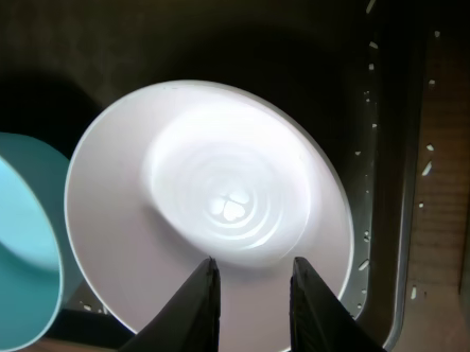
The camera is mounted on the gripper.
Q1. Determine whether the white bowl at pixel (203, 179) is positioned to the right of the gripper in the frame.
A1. No.

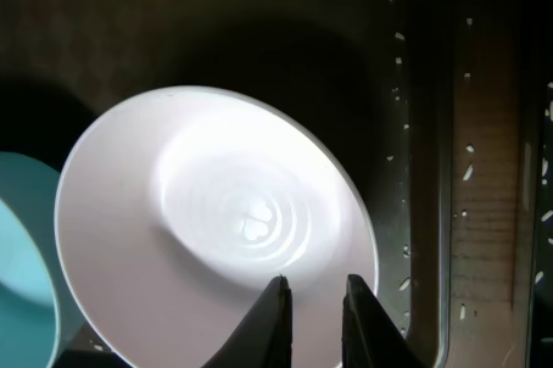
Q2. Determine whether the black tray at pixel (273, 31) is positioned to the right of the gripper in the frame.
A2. No.

